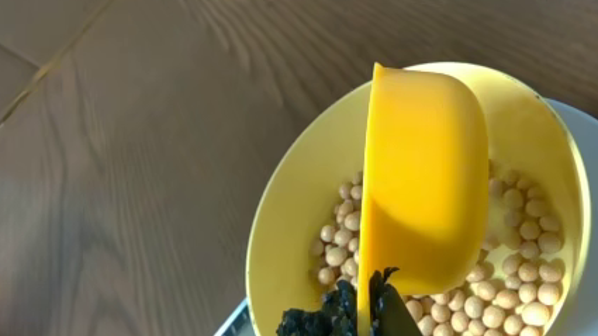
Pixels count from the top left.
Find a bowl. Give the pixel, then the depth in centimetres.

column 277, row 215, 19 centimeters

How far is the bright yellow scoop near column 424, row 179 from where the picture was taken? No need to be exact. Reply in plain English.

10 centimeters from the camera.

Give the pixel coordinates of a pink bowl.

I can't find the pink bowl in this picture.

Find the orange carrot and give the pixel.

I can't find the orange carrot in this picture.

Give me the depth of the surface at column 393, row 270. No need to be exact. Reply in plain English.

Somewhere near 9 centimeters.

